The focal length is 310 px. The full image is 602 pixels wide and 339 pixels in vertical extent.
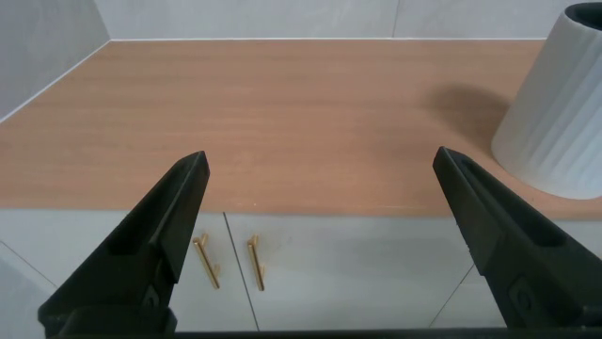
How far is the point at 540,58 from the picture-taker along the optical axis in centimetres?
36.6

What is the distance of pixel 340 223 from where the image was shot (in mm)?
431

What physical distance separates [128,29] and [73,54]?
180mm

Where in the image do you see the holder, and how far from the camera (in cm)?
(555, 113), 35.3 cm

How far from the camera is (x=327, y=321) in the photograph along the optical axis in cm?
77.7

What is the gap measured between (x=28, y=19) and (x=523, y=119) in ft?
2.934

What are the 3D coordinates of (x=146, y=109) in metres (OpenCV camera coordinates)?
(-0.290, -0.123, 0.576)

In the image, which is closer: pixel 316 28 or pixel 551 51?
pixel 551 51

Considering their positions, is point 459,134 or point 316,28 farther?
point 316,28

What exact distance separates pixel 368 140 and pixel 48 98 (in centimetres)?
64.4

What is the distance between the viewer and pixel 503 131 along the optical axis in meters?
0.436

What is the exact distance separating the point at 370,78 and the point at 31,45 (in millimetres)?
700

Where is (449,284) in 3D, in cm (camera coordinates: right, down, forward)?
(28.7, 21.1, 58.2)

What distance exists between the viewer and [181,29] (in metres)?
0.837

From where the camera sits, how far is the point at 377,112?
1.820ft

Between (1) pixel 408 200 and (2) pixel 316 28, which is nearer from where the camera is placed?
(1) pixel 408 200

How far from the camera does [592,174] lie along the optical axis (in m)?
0.367

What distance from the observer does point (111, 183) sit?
43.7cm
